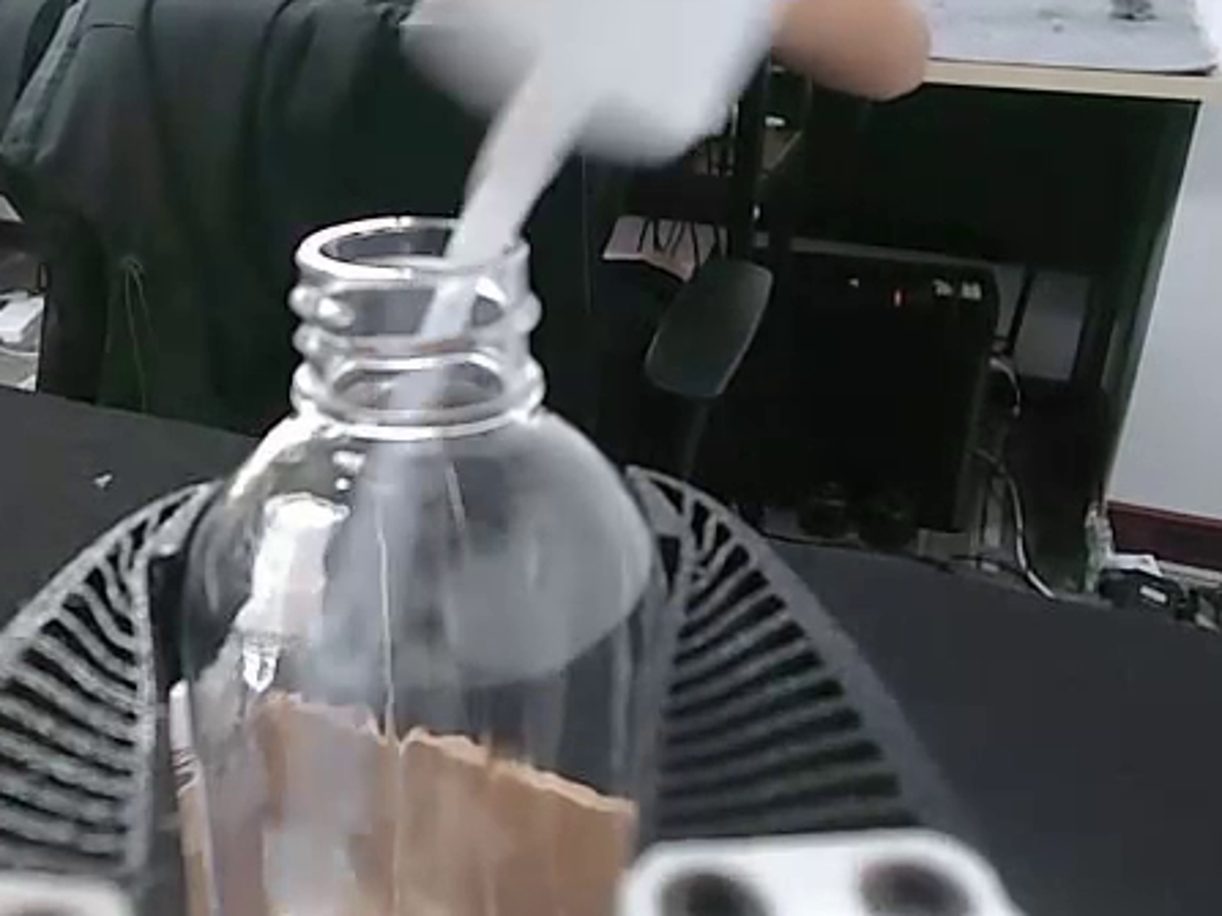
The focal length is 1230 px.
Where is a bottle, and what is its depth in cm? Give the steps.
Position in the image: (425, 611)
Opposite edges: (187, 591), (662, 591)
Span in pixels = 662 - 187 = 475 px
Real span ~ 4.3 cm
Depth = focal length * real span / span in pixels = 1230 * 4.3 / 475 = 11.1 cm
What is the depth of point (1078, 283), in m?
1.717
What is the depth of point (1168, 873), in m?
0.328
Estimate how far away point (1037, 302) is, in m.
1.742
